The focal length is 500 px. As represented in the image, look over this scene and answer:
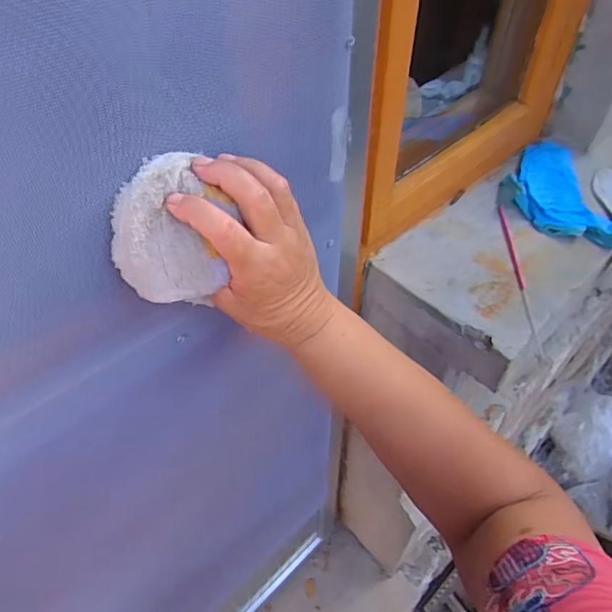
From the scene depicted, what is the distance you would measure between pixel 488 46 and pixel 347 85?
20.41 inches

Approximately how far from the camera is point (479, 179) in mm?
796

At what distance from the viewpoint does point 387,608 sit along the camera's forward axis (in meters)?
1.14

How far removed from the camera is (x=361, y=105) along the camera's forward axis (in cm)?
45.1

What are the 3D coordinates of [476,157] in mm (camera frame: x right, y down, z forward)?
(250, -218, 723)

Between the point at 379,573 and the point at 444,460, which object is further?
the point at 379,573

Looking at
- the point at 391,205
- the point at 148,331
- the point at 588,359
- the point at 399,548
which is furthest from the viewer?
the point at 588,359

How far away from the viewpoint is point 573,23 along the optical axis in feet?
2.40

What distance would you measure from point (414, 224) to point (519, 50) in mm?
327

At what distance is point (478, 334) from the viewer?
0.58 m

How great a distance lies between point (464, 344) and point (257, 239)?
0.35 metres

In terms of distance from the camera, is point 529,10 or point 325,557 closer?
point 529,10

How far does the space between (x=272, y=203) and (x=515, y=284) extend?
0.41 m

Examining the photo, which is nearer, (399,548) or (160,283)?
(160,283)

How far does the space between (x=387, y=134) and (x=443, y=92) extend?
1.442 feet

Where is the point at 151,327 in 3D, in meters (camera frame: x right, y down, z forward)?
(-0.131, 0.018, 0.427)

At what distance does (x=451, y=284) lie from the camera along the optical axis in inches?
24.78

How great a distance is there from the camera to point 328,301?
15.91 inches

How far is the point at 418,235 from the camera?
2.253ft

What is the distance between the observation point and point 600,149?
0.85m

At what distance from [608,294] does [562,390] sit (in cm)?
32.7

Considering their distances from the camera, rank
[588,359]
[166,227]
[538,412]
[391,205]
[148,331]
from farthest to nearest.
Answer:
1. [588,359]
2. [538,412]
3. [391,205]
4. [148,331]
5. [166,227]

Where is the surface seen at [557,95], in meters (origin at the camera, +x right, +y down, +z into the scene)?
(0.426, -0.356, 0.829)
